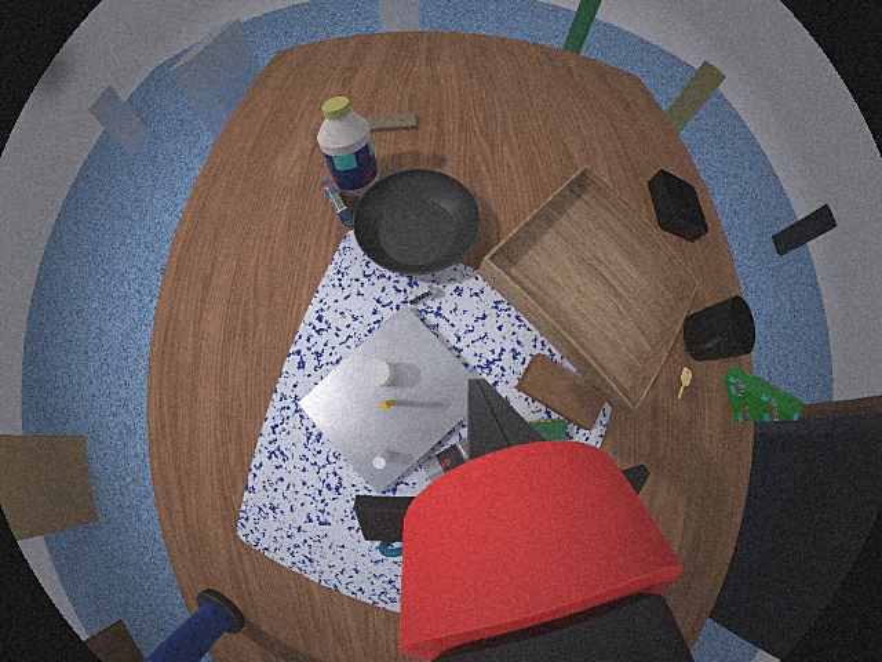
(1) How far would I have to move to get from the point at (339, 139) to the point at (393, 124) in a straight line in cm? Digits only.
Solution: 17.3
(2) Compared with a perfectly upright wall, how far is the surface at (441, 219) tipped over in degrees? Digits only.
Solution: 90
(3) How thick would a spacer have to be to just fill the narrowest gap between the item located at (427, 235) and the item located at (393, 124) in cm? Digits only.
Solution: 13.2
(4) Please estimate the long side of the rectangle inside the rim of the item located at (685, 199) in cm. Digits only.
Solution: 10.9
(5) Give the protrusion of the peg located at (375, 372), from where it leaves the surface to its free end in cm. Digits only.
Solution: 3.6
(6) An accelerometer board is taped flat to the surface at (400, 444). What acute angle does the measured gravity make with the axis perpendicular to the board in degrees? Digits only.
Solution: 0
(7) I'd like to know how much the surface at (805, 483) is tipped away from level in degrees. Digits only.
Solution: 90
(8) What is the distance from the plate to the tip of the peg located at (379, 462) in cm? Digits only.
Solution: 3.3
